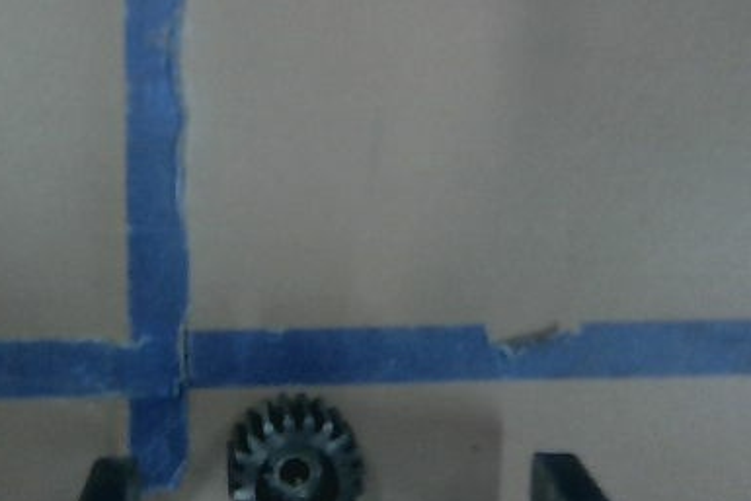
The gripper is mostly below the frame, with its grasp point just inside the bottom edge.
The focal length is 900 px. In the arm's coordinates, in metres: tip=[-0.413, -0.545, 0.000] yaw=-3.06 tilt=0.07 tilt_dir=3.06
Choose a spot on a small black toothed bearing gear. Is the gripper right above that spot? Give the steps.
Small black toothed bearing gear: pixel (293, 459)
Where the gripper would land: (332, 494)
Offset right in the image ≈ -0.006 m
Offset up in the image ≈ 0.007 m
Image right, in the arm's axes = (cos(yaw), sin(yaw)) = (cos(-3.06), sin(-3.06)) = (-0.997, -0.082)
Image up, in the arm's axes = (-sin(yaw), cos(yaw)) = (0.082, -0.997)
Move = offset right × image right + offset up × image up = -0.006 × (-0.997, -0.082) + 0.007 × (0.082, -0.997) = (0.007, -0.006) m
Target = tip + move = (-0.413, -0.545) + (0.007, -0.006) = (-0.406, -0.551) m
Distance to move = √(0.007² + (-0.006)²) = 0.009 m
Lined up (within 0.02 m)? 0.009 < 0.02, so yes
